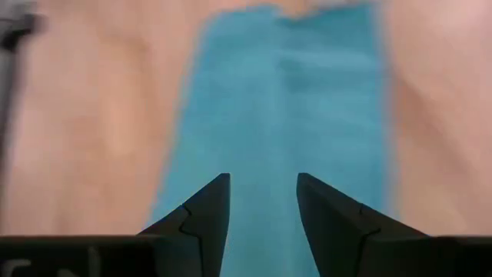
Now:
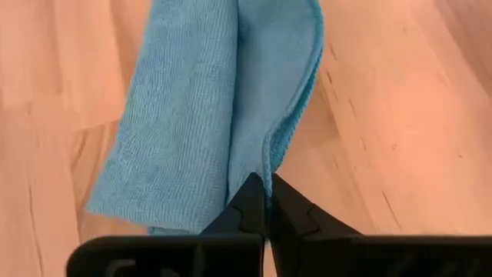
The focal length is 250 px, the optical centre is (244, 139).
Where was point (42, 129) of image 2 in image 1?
[145, 177]
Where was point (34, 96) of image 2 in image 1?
[138, 145]
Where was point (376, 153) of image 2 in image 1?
out of view
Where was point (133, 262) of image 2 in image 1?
on the gripper
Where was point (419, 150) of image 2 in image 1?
out of view
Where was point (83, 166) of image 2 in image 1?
hidden
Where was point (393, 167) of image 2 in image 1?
out of view
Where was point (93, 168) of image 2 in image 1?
hidden
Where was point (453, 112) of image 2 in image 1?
out of view
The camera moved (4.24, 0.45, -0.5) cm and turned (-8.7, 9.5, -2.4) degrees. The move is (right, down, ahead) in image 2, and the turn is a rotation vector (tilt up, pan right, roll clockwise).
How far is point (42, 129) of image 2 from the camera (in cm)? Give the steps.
Same point in image 1: (145, 177)
Lens distortion: small
With the camera's turn undone = (145, 177) rotated by (8.7, -9.5, 2.4) degrees = (94, 135)
Shift in x = 94 - 42 = 52 px
Pixels from centre = 94 - 244 = -150 px
Depth = (focal length * move right - pixels from centre * move ahead) / shift = (250 * 4.24 - (-150) * (-0.5)) / 52 = (1060 - 75) / 52 = 985 / 52 = 18.9 cm
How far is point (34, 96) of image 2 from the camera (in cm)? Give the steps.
Same point in image 1: (138, 145)
Lens distortion: small
With the camera's turn undone = (138, 145) rotated by (8.7, -9.5, 2.4) degrees = (84, 100)
Shift in x = 84 - 34 = 50 px
Pixels from centre = 84 - 244 = -160 px
Depth = (focal length * move right - pixels from centre * move ahead) / shift = (250 * 4.24 - (-160) * (-0.5)) / 50 = (1060 - 80) / 50 = 980 / 50 = 19.6 cm
